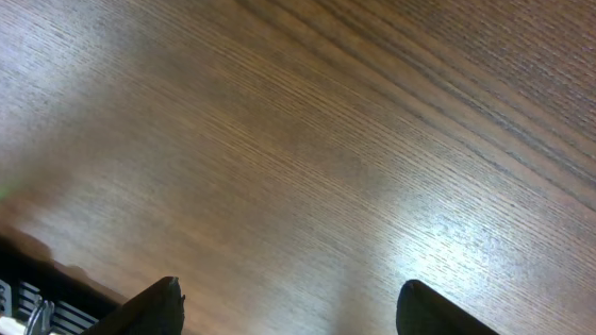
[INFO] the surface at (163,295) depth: 0.08m
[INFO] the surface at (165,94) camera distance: 0.22m
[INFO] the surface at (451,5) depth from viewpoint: 0.16m
